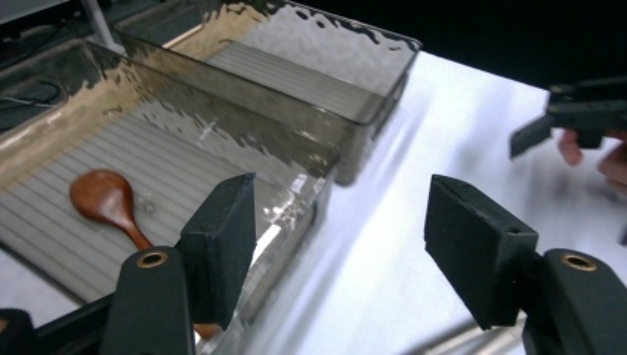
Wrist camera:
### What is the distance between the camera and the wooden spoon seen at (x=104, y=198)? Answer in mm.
252 millimetres

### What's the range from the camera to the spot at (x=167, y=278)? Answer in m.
0.060 metres

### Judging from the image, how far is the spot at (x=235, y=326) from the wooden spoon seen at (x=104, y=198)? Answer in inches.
6.5 inches

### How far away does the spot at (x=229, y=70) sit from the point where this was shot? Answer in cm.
39.5 centimetres

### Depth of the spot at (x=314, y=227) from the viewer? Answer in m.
0.243 metres

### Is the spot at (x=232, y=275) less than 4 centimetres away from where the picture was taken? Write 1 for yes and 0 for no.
0

